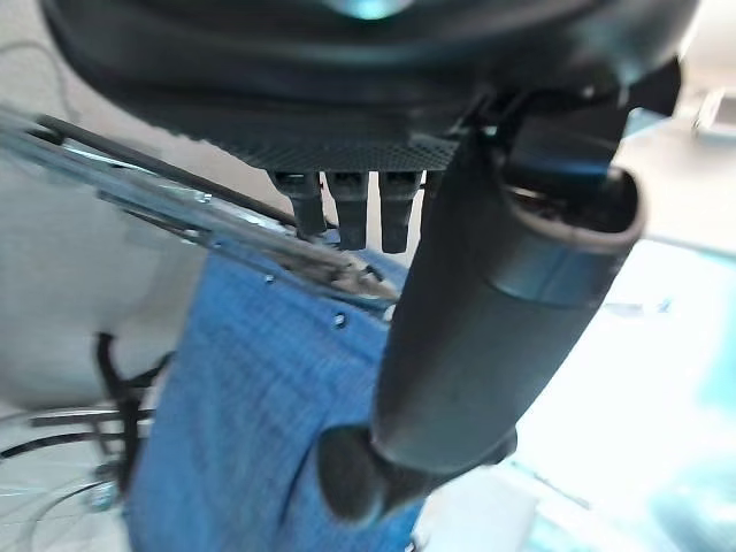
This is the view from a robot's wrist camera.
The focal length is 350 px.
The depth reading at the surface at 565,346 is 5.6 cm.
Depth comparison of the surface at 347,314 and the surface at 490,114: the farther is the surface at 347,314.
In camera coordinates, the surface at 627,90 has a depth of 4.5 cm.
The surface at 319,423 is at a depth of 28.5 cm.
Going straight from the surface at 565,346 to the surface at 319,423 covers 26.5 cm.
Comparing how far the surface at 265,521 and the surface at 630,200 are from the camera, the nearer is the surface at 630,200.
